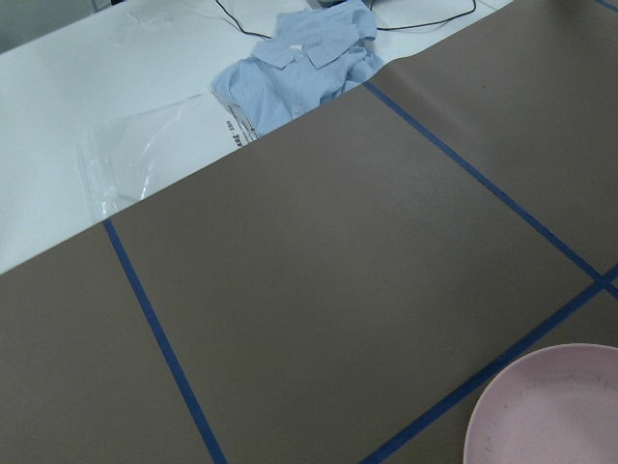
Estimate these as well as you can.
1. Distance of the spot at pixel (574, 247) relative to the spot at pixel (244, 442) in inches?
15.3
2. What distance is the spot at pixel (304, 314) from the camera at in inches?
18.3
3. Tell me the distance from the viewpoint to the spot at pixel (157, 194). (in inches)
22.4
